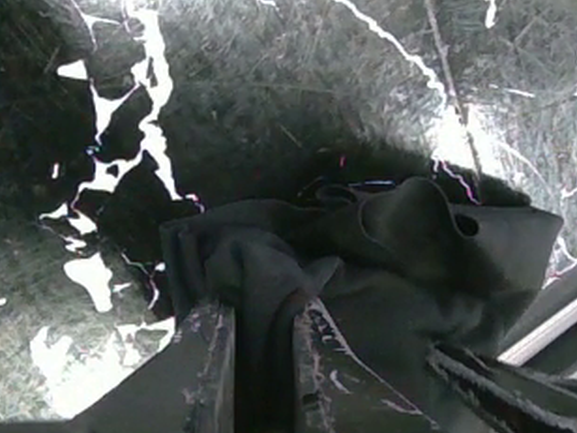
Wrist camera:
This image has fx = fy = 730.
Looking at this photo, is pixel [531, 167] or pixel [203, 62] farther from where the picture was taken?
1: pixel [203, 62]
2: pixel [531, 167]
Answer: 2
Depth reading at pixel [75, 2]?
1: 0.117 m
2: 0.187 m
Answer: 1
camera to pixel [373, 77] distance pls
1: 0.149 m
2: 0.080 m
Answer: 1
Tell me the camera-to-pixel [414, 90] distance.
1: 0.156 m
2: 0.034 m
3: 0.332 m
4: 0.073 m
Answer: 1
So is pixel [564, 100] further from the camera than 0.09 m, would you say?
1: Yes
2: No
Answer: 1
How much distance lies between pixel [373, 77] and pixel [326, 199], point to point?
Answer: 0.027 m
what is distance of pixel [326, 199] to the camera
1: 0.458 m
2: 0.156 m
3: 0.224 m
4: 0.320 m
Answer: 2
